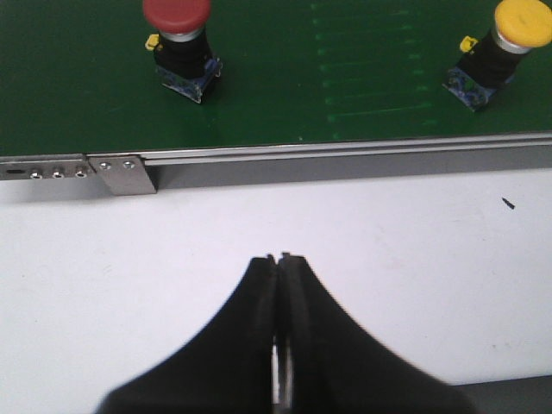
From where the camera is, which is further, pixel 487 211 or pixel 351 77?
pixel 487 211

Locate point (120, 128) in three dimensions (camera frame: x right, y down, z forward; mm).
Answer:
(-108, -41, 292)

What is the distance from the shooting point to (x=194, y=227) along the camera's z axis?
34.1 centimetres

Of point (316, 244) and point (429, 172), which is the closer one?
point (316, 244)

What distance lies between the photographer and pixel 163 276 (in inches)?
12.78

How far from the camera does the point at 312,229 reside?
34.8 cm

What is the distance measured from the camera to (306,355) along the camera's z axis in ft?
0.240

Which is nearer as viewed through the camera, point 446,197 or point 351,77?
point 351,77

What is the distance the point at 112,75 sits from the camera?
1.011ft

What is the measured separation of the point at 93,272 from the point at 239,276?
0.110 m

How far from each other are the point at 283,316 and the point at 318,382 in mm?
34

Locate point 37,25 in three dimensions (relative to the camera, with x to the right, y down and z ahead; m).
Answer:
(-0.179, -0.122, 0.319)

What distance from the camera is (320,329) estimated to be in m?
0.080

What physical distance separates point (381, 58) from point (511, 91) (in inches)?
4.03

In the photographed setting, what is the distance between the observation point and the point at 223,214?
1.139 ft

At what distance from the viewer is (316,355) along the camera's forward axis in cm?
7.1

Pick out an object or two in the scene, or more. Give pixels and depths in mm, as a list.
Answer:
- belt (345, 78): 323 mm
- red button (178, 39): 255 mm

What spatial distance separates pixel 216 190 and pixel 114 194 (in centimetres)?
8.0
